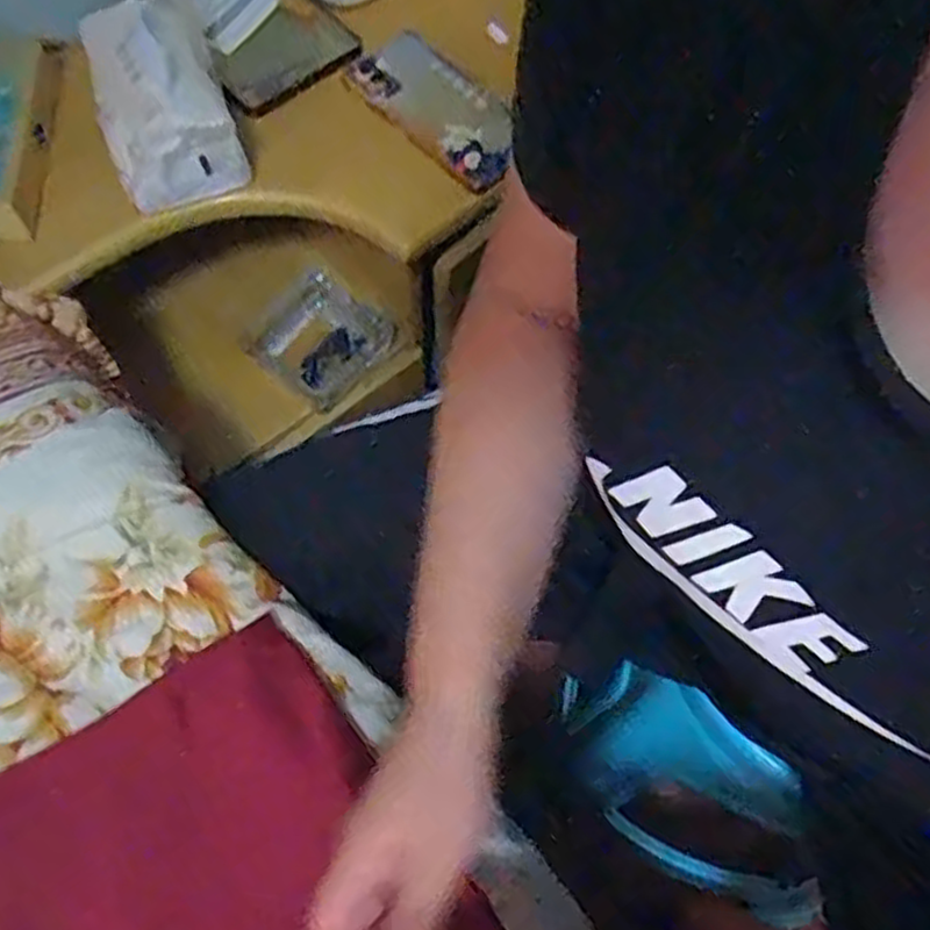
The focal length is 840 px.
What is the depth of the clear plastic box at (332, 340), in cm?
77.2
